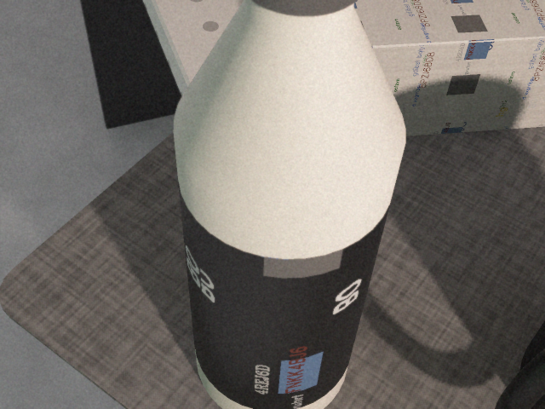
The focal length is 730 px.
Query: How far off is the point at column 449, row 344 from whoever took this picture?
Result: 0.320 m
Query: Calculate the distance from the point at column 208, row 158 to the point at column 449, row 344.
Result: 0.178 m
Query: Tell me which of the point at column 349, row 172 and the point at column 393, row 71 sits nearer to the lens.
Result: the point at column 349, row 172
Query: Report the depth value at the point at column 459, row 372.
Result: 0.312 m
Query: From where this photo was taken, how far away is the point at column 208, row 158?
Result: 0.188 m
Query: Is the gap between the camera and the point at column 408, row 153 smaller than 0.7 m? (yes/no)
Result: yes
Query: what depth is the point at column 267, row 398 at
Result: 0.273 m
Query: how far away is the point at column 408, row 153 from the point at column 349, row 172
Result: 0.214 m
